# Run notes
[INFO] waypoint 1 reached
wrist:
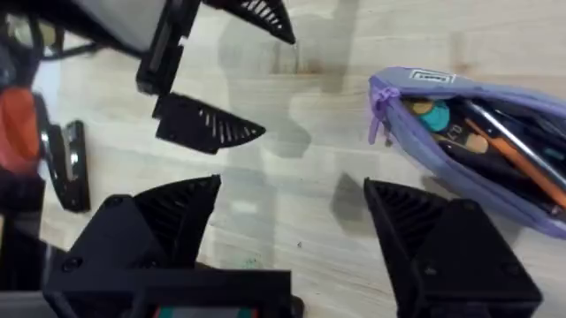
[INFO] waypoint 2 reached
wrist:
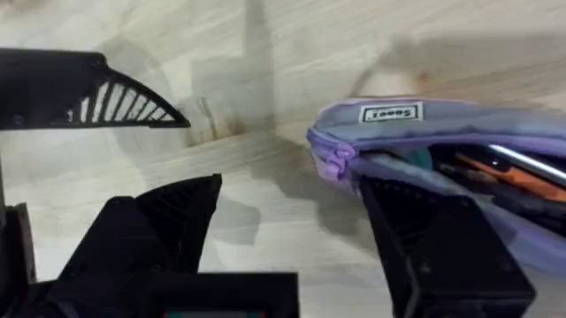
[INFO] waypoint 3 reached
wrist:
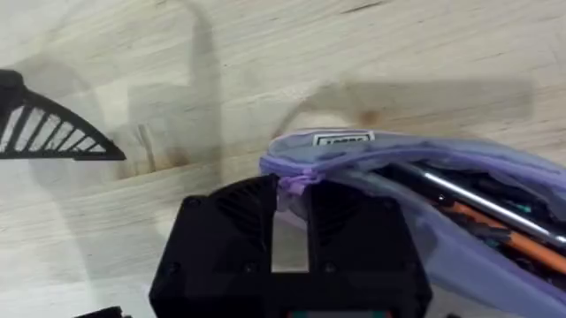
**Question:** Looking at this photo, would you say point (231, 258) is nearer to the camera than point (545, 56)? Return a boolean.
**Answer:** true

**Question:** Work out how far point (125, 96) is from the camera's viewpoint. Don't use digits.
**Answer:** thirty centimetres

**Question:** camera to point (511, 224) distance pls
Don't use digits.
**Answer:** eighteen centimetres

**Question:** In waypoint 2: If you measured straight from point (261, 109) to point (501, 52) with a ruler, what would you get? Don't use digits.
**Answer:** nineteen centimetres

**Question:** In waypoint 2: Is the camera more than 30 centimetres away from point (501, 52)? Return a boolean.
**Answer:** false

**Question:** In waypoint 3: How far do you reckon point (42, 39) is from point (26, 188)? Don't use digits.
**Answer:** fifteen centimetres

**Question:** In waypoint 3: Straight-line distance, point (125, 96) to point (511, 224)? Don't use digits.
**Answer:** thirty-two centimetres

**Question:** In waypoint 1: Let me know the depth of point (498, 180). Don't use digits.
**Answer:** twenty-nine centimetres

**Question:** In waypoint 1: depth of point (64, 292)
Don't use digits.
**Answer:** ten centimetres

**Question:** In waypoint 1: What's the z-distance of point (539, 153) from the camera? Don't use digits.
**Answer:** twenty-seven centimetres

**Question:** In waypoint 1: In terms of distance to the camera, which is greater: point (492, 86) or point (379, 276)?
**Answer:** point (379, 276)

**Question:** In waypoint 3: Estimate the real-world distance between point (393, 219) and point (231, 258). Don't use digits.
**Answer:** seven centimetres

